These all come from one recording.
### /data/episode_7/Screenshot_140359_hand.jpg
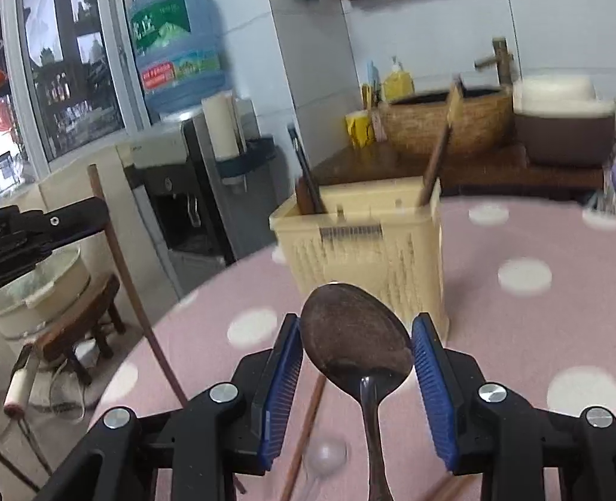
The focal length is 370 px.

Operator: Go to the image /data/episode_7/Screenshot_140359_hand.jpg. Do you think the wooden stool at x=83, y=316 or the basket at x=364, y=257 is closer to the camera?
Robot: The basket.
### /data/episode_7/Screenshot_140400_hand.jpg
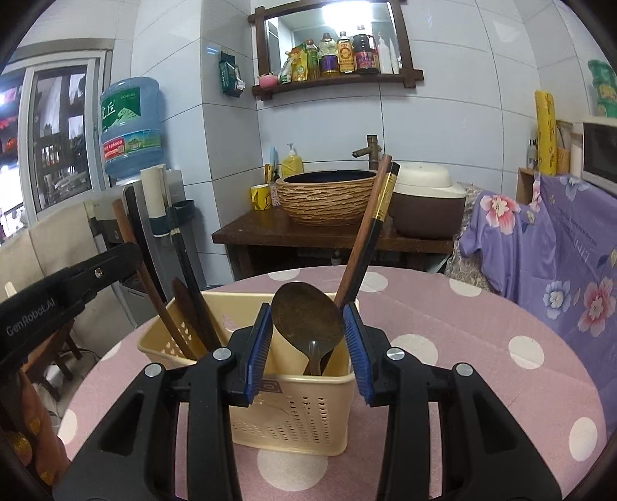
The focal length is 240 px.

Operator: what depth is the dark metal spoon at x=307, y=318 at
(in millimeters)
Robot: 122 millimeters.
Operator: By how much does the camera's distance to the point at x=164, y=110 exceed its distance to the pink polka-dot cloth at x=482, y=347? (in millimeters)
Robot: 462 millimeters.
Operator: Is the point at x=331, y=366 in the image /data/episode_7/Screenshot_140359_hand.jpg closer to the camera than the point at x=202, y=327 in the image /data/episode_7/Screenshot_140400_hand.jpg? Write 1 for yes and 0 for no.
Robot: 1
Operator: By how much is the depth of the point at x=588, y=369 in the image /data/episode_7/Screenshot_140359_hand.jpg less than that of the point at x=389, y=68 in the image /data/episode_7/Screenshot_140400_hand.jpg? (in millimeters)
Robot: 458 millimeters.
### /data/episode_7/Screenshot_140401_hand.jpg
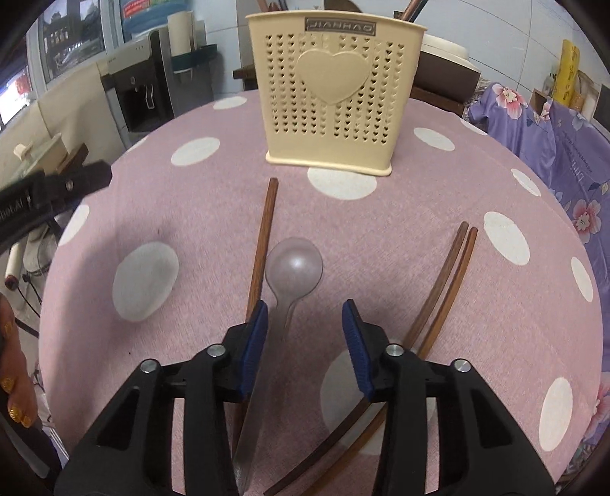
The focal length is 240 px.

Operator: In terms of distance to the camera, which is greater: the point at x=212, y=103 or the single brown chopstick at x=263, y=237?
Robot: The point at x=212, y=103.
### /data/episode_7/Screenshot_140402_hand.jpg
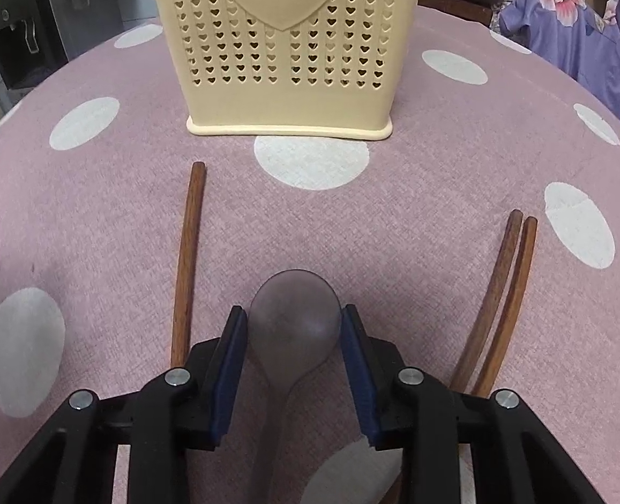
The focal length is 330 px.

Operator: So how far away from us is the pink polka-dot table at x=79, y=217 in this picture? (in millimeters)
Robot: 155 millimeters.
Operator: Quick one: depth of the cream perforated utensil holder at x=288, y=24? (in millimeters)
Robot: 130 millimeters.
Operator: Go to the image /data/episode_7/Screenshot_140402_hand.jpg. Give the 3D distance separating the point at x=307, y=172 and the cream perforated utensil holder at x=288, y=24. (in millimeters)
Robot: 79 millimeters.
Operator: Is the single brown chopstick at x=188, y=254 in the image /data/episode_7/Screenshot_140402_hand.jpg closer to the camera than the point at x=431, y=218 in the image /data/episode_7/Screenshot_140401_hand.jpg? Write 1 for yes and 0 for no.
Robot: 1
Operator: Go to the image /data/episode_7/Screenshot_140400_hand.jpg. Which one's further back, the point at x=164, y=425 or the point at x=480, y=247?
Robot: The point at x=480, y=247.
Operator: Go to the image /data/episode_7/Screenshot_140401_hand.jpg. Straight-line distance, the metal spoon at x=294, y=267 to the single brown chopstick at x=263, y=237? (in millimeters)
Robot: 34 millimeters.
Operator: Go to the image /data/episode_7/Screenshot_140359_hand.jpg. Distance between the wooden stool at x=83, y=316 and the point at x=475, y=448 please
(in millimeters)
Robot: 683 millimeters.
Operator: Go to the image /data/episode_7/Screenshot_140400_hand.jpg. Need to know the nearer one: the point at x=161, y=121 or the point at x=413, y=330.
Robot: The point at x=413, y=330.
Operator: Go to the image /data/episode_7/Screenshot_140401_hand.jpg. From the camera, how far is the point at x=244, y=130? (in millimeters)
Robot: 289 millimeters.
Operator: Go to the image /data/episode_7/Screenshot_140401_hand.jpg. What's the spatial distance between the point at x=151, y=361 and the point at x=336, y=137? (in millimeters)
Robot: 213 millimeters.
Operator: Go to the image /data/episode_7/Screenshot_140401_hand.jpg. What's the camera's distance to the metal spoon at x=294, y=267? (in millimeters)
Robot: 152 millimeters.
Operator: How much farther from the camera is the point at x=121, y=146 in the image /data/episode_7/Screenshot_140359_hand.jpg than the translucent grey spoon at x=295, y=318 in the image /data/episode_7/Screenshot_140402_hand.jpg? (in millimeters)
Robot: 929 millimeters.
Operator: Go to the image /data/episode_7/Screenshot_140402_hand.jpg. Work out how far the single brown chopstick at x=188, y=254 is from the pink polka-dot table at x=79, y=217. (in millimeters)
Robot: 82 millimeters.
